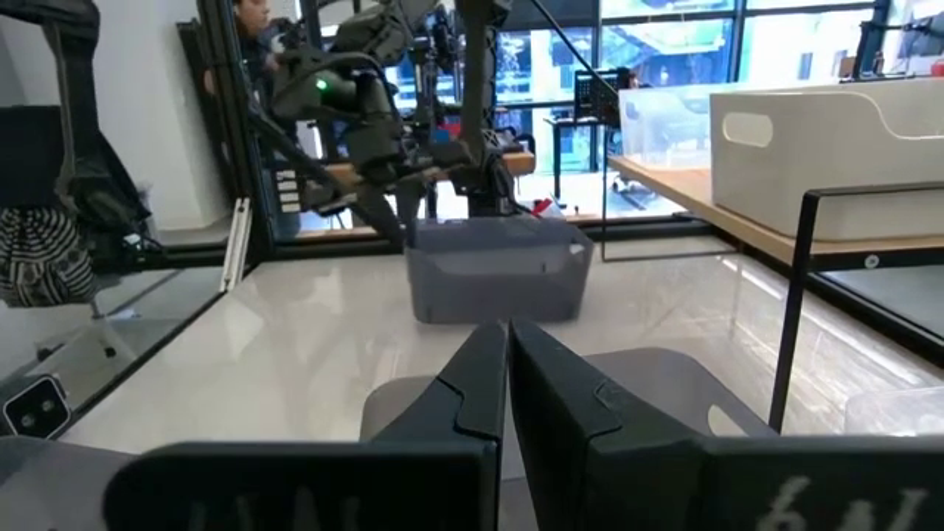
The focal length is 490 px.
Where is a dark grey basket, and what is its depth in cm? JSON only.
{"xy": [499, 267], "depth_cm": 48.4}
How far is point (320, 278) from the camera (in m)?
0.67
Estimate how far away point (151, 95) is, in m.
2.54
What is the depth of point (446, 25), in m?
0.61
